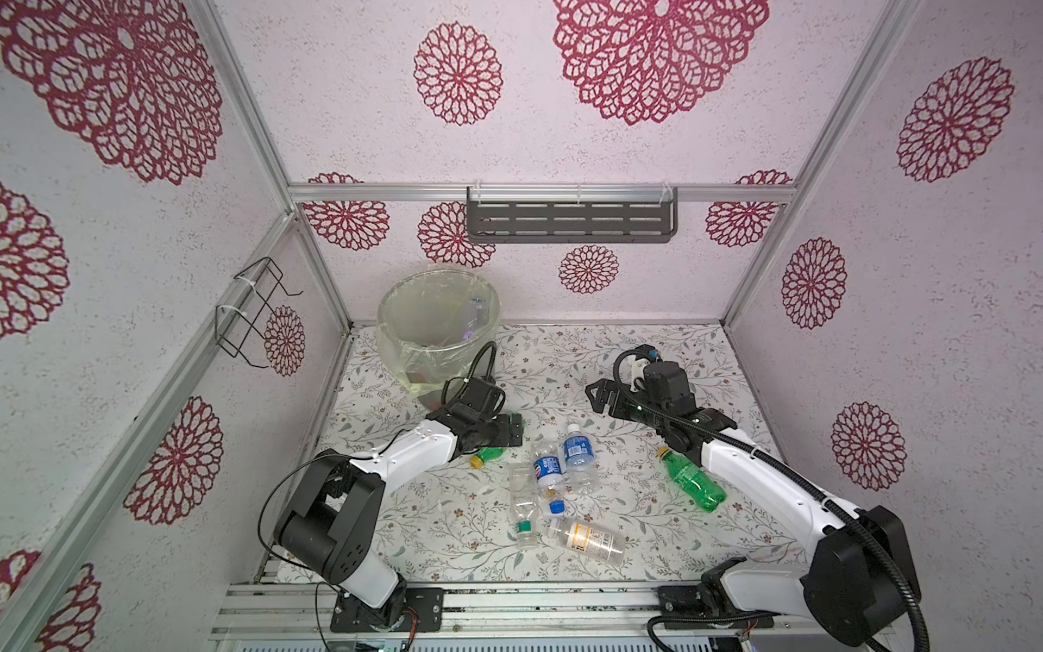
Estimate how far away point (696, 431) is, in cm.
58.7
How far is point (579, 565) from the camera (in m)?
0.81
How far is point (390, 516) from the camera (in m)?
0.87
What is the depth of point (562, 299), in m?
1.23
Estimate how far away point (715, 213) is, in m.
1.01
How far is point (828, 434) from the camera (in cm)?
88.6
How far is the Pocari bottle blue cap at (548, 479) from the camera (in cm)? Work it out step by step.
Edge pixels: (544, 441), (552, 517)
Real size ≈ 17.1 cm
Size in the image = √((552 - 544)² + (517 - 441)²) = 76 px
Focal length ≈ 400 px
Distance = focal length × real size / size in the image = 400 × 17.1 / 76 = 90.0 cm
